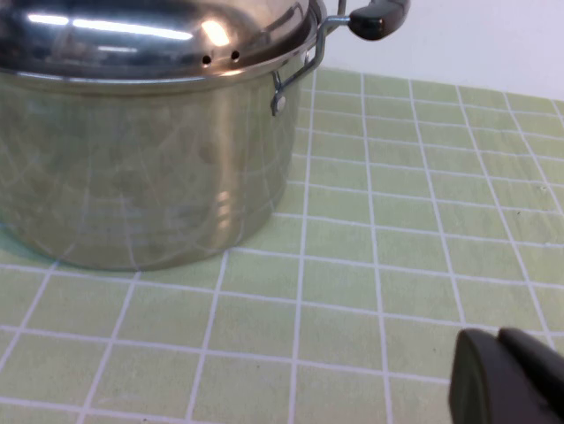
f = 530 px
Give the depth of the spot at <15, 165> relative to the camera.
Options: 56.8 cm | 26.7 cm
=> 26.7 cm
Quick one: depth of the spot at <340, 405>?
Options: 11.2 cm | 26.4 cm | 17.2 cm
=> 26.4 cm
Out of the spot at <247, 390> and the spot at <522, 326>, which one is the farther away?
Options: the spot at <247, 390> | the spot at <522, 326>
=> the spot at <522, 326>
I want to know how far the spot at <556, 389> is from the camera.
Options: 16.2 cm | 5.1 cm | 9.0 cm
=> 9.0 cm
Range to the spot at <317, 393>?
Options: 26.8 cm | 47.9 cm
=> 26.8 cm
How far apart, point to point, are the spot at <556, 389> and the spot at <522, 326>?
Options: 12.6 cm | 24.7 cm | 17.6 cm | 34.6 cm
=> 24.7 cm
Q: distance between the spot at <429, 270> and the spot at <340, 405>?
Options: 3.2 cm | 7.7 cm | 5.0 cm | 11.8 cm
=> 11.8 cm
